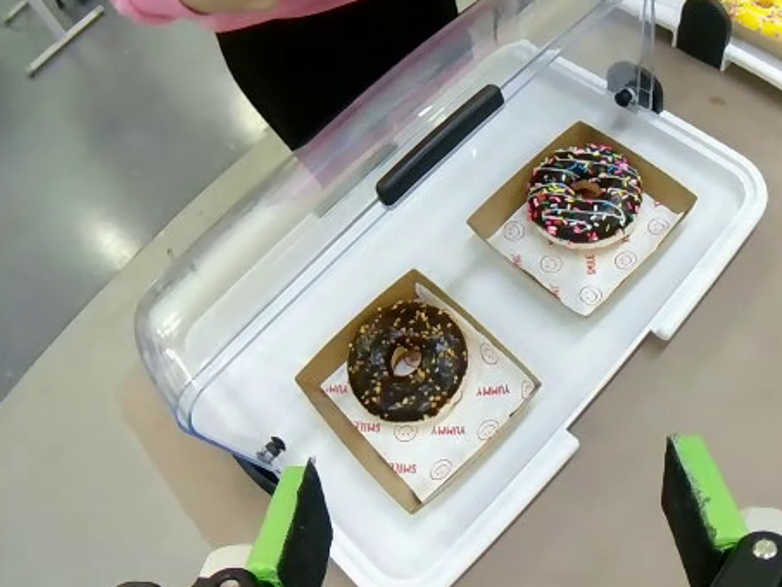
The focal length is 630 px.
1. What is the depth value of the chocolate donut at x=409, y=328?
About 467 mm
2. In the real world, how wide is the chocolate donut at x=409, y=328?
About 91 mm
